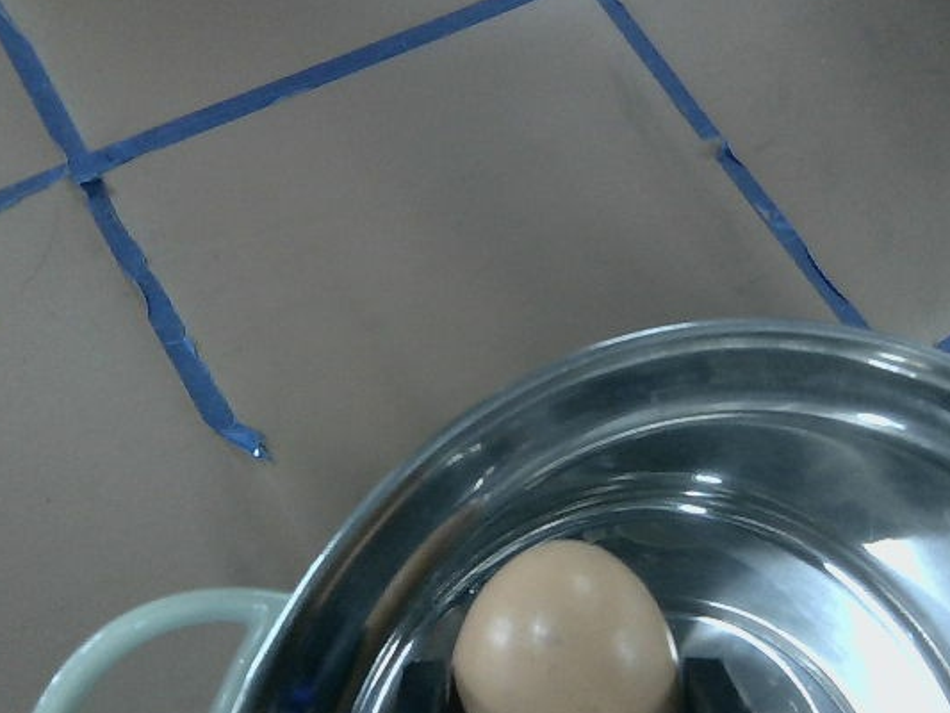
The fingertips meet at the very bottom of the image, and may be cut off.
How much up or down, in gripper terms, separates the jaws' aim from the egg @ column 567, row 680? 1.5 cm up
From this vantage point, how far off is the egg @ column 567, row 680? 13.9 cm
